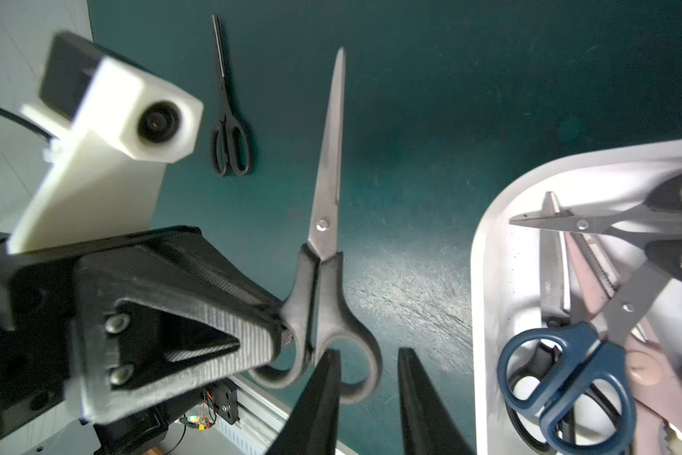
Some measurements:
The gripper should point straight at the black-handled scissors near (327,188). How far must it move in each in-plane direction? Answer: left by 13 mm and up by 54 mm
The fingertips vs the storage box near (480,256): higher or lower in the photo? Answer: lower
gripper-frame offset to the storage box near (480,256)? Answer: right by 63 mm, up by 14 mm and forward by 51 mm
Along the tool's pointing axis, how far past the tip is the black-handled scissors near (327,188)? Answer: 35 mm
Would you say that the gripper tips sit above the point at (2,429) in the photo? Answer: yes
